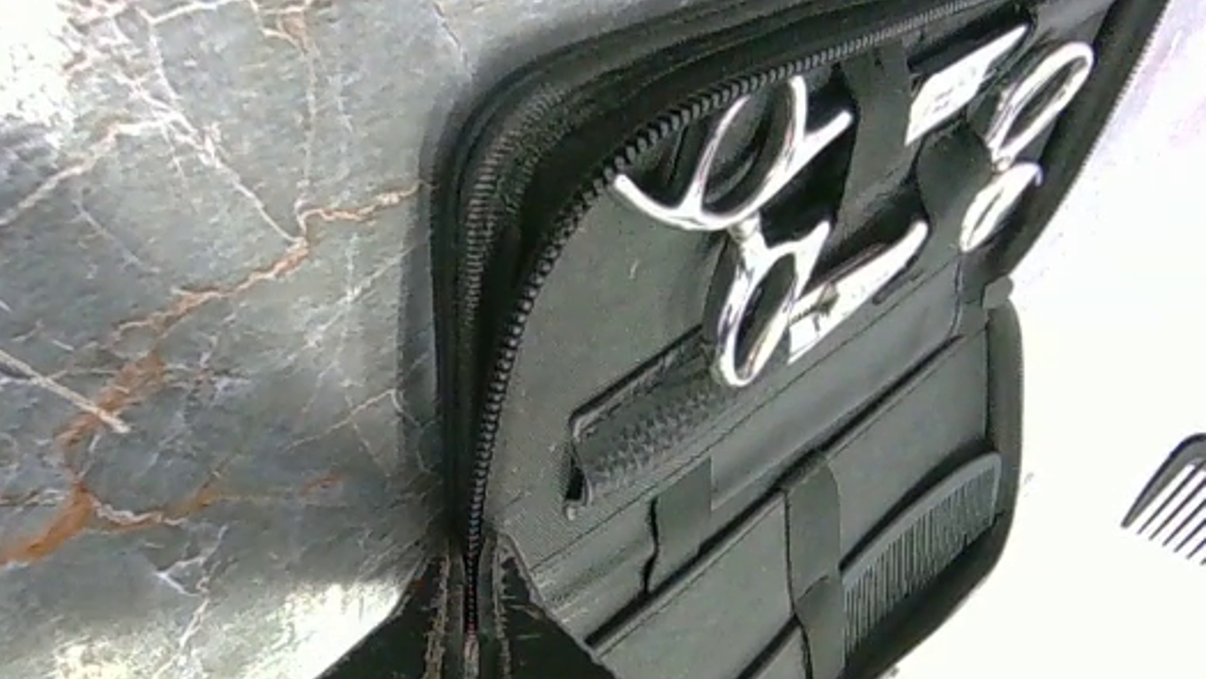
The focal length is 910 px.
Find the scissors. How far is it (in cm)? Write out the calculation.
Location: (1039, 95)
Edge pixels: (967, 251), (1061, 43)
Size in pixels = √((1061 − 967)² + (251 − 43)²) = 228 px
Actual size ≈ 5.2 cm
Distance = focal length × actual size ÷ size in pixels = 910 × 5.2 ÷ 228 = 20.8 cm
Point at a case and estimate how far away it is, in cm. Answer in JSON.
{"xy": [733, 424], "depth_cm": 18.9}
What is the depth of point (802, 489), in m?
0.226
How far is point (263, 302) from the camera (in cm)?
10.0
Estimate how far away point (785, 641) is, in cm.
25.4
